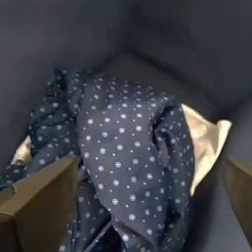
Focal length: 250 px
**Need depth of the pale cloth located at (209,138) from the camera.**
About 362 mm.

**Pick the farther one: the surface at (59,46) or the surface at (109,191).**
The surface at (59,46).

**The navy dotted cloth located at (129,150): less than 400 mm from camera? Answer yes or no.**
Yes.

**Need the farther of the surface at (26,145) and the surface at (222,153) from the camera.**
The surface at (222,153).

